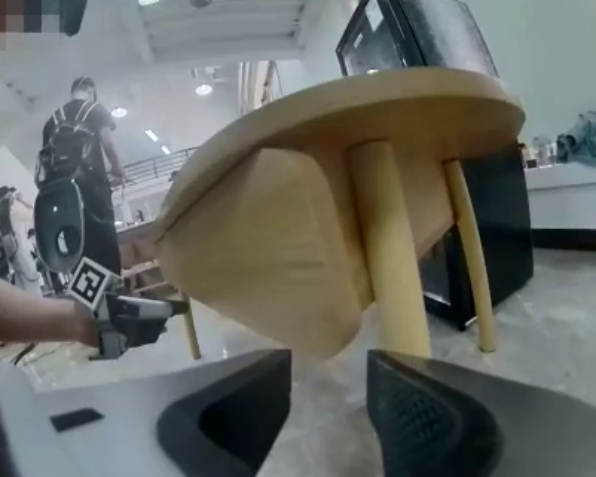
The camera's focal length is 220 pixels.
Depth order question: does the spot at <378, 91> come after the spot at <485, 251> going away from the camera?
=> no
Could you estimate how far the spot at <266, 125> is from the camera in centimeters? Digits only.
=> 9.9
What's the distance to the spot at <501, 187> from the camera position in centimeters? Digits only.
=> 48.4
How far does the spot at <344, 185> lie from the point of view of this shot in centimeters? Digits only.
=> 14.8
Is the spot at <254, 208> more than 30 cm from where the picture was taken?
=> no
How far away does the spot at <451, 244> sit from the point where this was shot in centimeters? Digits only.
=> 47.8
